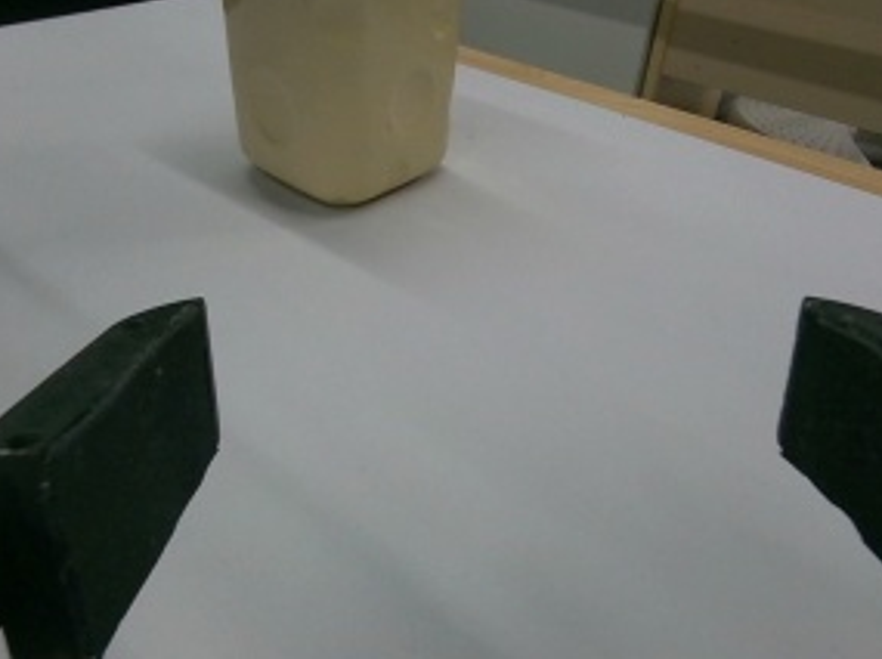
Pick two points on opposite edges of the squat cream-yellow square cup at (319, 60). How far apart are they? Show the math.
Actual span ≈ 9.6 cm
Edge pixels: (230, 60), (453, 60)
Span in pixels = 453 - 230 = 223 px
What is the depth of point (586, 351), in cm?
23.5
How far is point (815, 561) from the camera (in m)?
0.173
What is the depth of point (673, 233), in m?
0.305
